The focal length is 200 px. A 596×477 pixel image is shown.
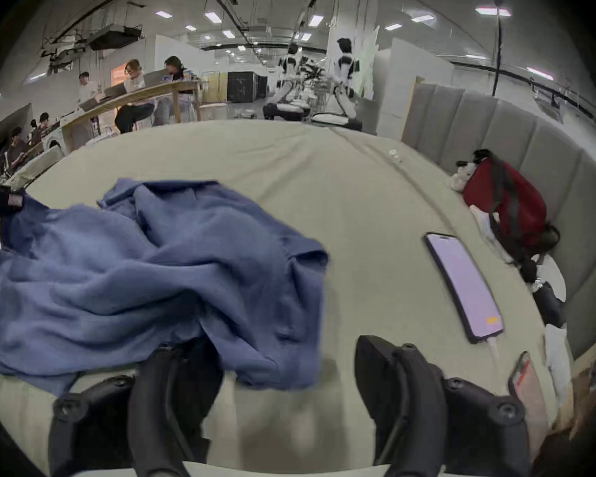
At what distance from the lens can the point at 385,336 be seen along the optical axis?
134 mm

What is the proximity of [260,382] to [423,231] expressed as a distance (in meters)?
0.274

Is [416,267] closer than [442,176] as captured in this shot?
Yes

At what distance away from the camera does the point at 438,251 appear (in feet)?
0.700

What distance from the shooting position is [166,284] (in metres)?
0.089

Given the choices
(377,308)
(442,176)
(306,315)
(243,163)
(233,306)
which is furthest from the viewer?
(442,176)

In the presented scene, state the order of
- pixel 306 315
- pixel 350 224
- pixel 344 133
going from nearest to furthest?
pixel 306 315 < pixel 350 224 < pixel 344 133

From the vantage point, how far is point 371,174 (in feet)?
1.235

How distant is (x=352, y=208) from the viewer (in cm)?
26.5

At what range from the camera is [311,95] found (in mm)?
3143

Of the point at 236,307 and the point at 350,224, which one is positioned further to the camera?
the point at 350,224

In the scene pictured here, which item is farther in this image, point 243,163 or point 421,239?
point 243,163

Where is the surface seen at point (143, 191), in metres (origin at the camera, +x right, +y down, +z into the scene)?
(-0.184, -0.059, 0.185)

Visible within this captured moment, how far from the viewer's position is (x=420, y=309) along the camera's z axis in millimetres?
156

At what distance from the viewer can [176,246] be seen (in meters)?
0.120

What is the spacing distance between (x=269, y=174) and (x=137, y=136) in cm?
73.4

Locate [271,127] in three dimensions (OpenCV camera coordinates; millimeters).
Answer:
(-90, -397, 632)

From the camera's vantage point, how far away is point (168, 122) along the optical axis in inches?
69.02

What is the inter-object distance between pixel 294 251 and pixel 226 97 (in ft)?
26.863

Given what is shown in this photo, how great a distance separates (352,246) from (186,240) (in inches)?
6.29

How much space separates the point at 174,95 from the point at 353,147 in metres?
1.629

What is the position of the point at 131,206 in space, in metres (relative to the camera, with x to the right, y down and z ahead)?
(-0.204, -0.043, 0.183)

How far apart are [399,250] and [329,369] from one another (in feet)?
0.523
